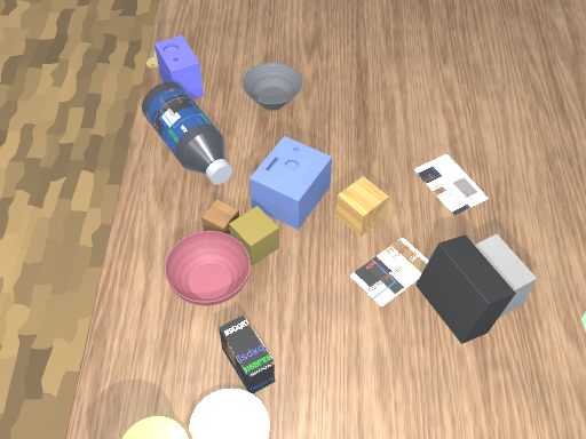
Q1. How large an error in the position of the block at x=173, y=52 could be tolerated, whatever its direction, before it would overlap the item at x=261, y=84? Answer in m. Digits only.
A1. 0.06

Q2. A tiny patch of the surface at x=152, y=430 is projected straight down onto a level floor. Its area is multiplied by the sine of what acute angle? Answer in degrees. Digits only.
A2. 90

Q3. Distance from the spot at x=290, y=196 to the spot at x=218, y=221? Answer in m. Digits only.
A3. 0.09

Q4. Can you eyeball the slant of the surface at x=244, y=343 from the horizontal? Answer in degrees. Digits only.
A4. 0

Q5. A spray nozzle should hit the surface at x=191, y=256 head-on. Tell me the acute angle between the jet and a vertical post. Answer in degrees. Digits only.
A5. 46

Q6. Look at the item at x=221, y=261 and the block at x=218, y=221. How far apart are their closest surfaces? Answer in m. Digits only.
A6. 0.01

